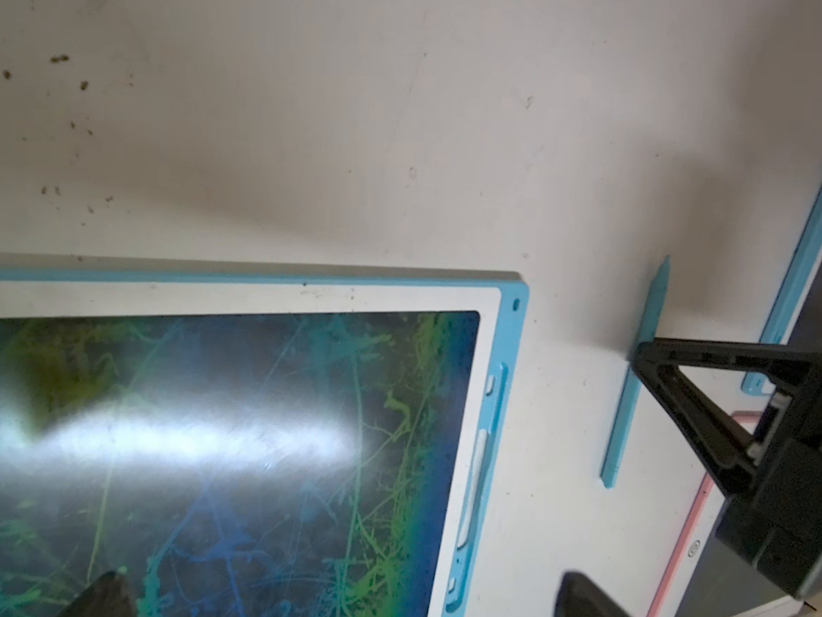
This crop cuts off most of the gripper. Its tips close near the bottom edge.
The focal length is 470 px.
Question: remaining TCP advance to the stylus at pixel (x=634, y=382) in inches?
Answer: 5.7 inches

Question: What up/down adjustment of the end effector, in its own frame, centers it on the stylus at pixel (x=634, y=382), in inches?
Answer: down 1.7 inches

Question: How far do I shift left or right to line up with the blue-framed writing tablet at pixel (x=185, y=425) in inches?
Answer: left 1.9 inches

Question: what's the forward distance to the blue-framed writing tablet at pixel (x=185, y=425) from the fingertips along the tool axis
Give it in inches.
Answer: 2.2 inches

